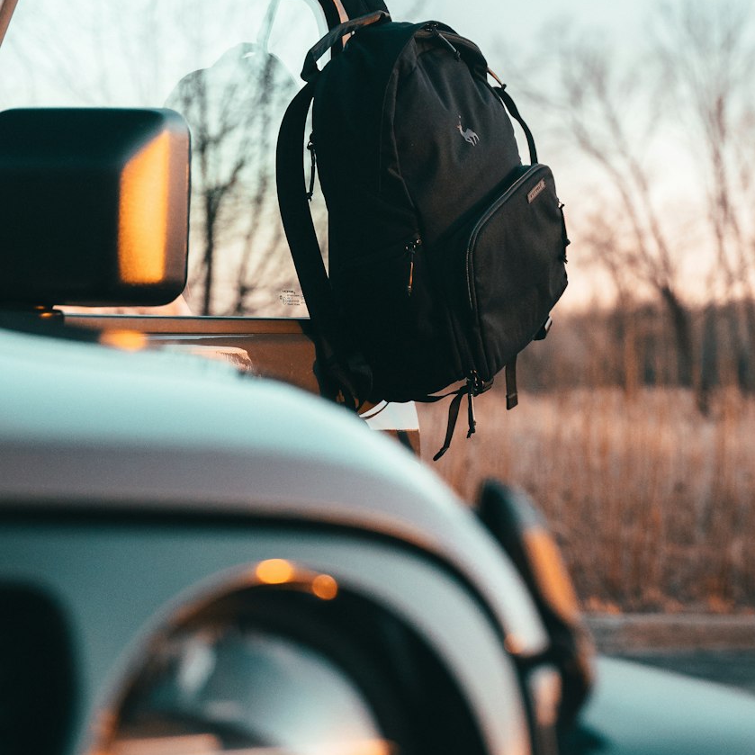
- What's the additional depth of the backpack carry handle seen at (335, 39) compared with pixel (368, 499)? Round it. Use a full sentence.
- The camera's distance to the backpack carry handle seen at (335, 39) is greater than its distance to pixel (368, 499) by 1.0 m.
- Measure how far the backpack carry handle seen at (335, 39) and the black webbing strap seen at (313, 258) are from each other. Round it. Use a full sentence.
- The real-world distance between the backpack carry handle seen at (335, 39) and the black webbing strap seen at (313, 258) is approximately 0.3 m.
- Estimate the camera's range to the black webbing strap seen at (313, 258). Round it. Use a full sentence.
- The range from the camera to the black webbing strap seen at (313, 258) is 2.3 m.
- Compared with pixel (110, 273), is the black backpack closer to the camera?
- No.
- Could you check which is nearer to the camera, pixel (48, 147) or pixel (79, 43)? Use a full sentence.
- The nearer to the camera, of pixel (48, 147) and pixel (79, 43), is pixel (48, 147).
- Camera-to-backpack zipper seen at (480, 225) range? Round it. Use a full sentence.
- Seen from the camera, the backpack zipper seen at (480, 225) lies at a depth of 2.2 m.
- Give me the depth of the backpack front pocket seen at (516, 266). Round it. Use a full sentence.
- The estimated depth of the backpack front pocket seen at (516, 266) from the camera is 2.3 m.
